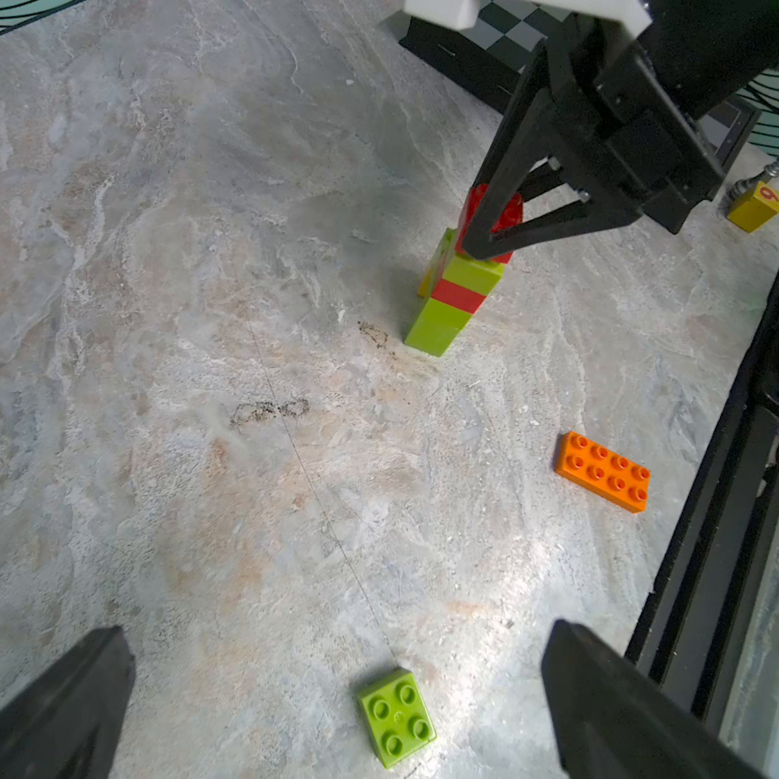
Query: Does a tool sliding straight from the small lime green square brick at (401, 731) to the orange brick at (609, 474) move toward the image's left edge?
Result: no
Query: Would nudging the orange brick at (609, 474) leftward in the camera's view give it more room from the small lime green square brick at (401, 731)?
Result: no
